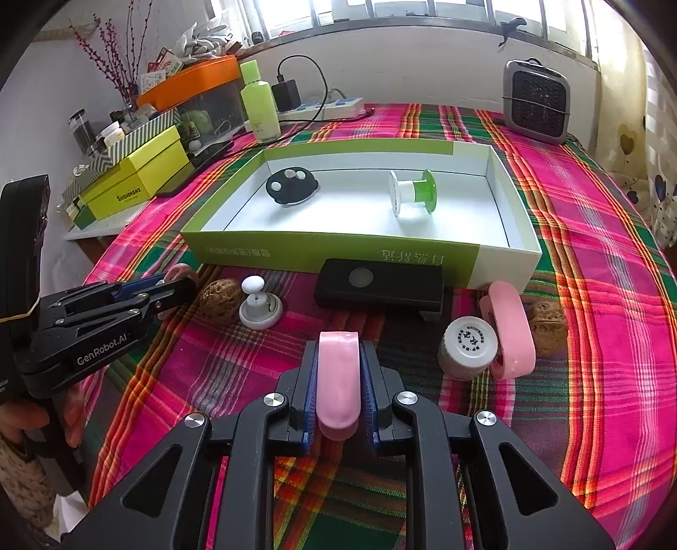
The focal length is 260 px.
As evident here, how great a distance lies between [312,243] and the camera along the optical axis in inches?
5.66

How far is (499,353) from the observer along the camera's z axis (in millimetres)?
98

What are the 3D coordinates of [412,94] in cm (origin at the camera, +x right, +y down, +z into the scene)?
(17.9, -44.5, 47.2)

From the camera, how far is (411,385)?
11.3cm

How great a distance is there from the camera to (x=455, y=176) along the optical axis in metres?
0.21

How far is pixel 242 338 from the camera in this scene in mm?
148

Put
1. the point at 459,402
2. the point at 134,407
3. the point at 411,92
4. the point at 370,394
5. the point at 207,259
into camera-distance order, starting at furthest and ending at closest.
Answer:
1. the point at 411,92
2. the point at 207,259
3. the point at 134,407
4. the point at 459,402
5. the point at 370,394

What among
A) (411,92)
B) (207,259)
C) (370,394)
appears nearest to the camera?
(370,394)

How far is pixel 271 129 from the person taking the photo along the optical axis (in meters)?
0.37

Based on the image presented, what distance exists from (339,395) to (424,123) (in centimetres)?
40.3

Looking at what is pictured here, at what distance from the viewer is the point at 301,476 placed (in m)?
0.09

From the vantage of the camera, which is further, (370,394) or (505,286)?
(505,286)

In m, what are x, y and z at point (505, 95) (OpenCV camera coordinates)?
(0.267, -0.297, 0.263)

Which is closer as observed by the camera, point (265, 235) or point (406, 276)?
point (406, 276)

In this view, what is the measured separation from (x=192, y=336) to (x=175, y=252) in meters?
0.12

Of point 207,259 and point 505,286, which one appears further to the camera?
point 207,259

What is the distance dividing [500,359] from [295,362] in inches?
4.01

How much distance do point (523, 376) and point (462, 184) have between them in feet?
0.57

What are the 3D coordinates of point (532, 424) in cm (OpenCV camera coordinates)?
(9.3, 6.7, 8.3)

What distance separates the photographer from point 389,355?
0.13 m

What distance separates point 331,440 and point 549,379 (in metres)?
0.11

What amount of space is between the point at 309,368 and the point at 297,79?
0.70 metres

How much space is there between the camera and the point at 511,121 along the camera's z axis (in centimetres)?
28.2
